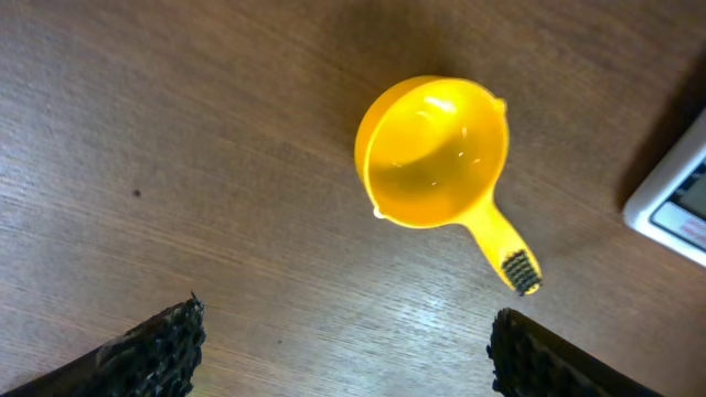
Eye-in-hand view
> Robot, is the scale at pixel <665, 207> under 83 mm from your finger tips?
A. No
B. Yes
A. No
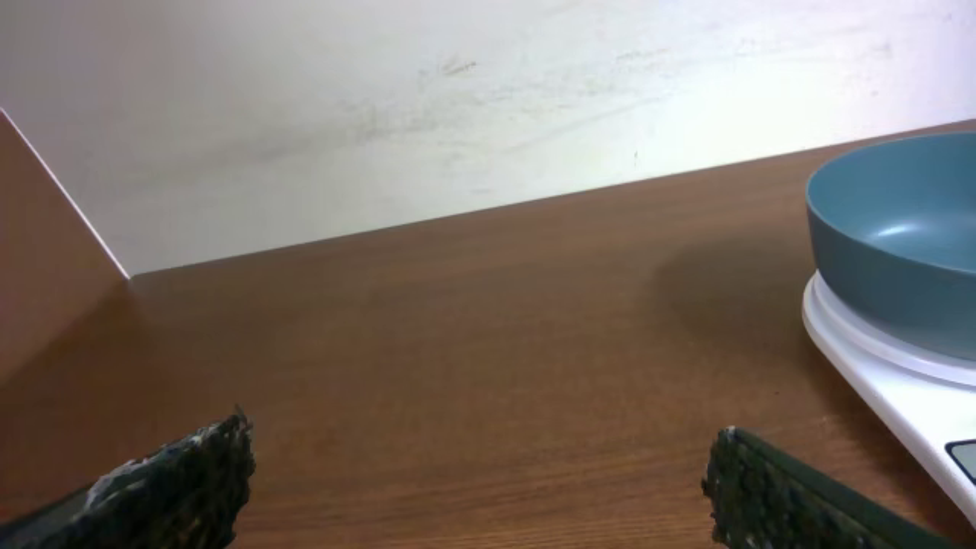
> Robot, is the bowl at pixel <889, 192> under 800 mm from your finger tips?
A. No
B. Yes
B. Yes
